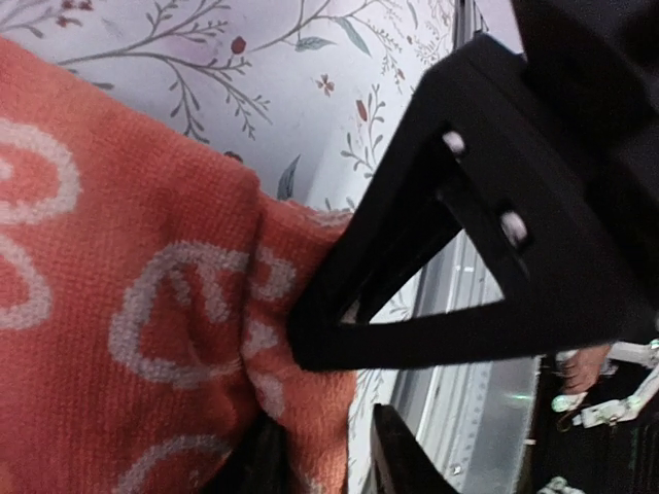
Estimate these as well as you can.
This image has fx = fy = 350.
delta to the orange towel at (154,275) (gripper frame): 3.5 cm left, 5.3 cm up, 0.6 cm back
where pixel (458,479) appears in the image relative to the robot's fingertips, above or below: below
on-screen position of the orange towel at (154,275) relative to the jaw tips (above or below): above
